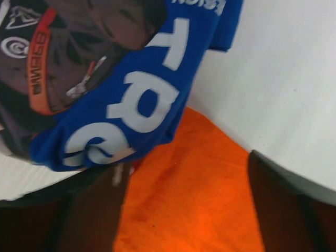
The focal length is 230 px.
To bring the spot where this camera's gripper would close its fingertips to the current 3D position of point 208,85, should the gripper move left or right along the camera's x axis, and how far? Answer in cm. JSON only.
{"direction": "right", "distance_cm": 2.1}

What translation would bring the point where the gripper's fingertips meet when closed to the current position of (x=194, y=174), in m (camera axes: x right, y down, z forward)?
(0.010, 0.022, 0.045)

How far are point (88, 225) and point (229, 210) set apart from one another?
148 mm

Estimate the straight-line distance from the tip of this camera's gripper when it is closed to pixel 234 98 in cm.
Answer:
7.2

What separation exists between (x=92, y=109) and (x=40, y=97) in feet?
0.09

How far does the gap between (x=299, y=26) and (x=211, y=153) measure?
130mm

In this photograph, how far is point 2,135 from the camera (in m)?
0.11

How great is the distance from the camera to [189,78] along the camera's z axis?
0.12 m

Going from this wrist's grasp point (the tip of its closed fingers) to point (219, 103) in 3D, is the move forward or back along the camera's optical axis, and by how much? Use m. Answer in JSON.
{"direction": "forward", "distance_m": 0.038}

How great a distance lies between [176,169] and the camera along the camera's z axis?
0.627 feet

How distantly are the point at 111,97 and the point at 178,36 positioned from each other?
0.05 m

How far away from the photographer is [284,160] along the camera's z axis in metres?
0.20

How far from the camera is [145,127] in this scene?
116 mm

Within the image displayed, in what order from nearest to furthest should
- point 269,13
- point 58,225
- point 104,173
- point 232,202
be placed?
point 58,225, point 104,173, point 269,13, point 232,202

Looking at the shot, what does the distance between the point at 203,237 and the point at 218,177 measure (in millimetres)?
58

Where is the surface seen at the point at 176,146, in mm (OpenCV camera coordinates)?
(8, 17, 187)

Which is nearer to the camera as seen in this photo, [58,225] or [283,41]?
[58,225]

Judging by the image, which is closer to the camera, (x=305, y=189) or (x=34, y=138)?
(x=305, y=189)

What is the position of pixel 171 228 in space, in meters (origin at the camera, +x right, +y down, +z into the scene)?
(0.004, 0.091, 0.201)

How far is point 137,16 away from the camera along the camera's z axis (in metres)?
0.12

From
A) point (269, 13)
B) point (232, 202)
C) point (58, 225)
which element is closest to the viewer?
point (58, 225)

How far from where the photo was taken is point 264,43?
0.18m

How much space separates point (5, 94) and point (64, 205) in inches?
2.83

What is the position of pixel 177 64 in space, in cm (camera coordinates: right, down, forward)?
(0.5, -3.2, 11.9)

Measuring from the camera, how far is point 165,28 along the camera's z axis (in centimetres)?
11.8

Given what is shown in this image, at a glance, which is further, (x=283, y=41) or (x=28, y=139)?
(x=283, y=41)

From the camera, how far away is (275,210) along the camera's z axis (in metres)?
0.10
